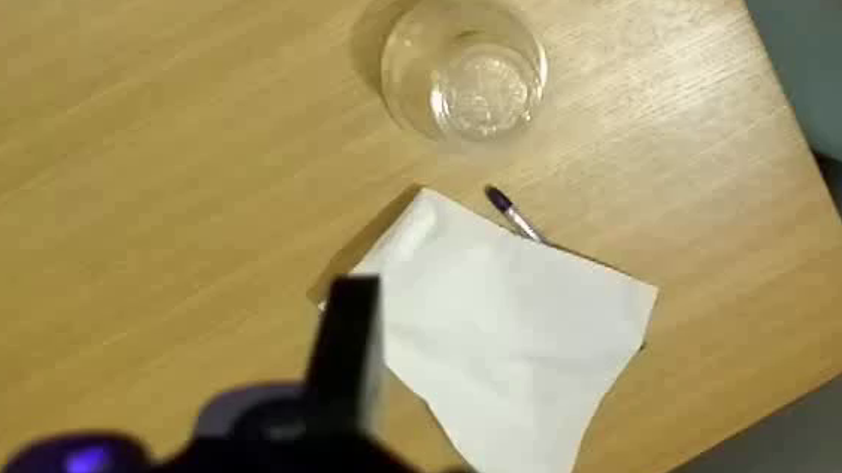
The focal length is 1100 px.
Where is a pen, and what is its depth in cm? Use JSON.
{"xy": [497, 199], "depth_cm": 65.7}
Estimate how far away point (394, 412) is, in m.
0.684
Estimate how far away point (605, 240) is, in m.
0.678
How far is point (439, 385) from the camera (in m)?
0.682
